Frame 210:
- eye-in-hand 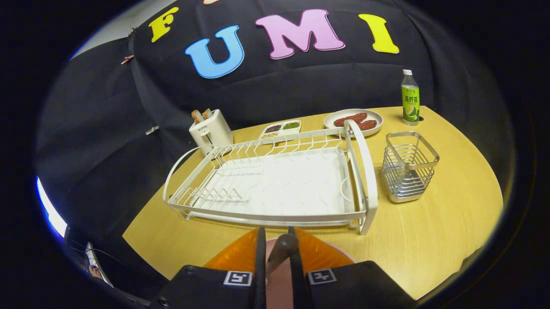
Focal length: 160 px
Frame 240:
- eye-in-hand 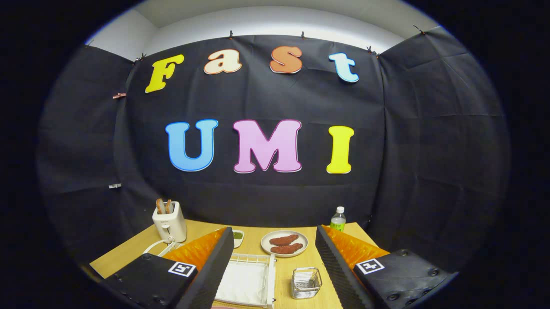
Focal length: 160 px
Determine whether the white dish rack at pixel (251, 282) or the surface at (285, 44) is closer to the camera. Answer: white dish rack at pixel (251, 282)
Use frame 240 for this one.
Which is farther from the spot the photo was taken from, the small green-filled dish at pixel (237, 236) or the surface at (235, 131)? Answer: surface at (235, 131)
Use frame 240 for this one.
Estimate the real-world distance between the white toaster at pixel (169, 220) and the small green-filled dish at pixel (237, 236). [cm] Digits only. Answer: 30.4
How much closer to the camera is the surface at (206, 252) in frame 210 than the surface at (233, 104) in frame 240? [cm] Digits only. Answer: 55.3
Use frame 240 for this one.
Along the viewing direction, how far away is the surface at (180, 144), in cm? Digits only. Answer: 76.3
